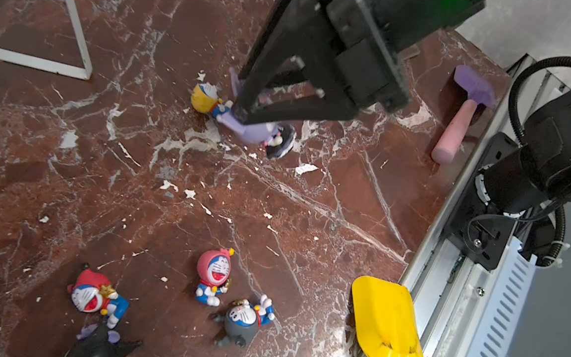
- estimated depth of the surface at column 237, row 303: 0.29 m.
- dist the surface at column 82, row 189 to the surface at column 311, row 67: 0.24 m.
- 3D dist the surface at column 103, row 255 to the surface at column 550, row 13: 0.72 m.
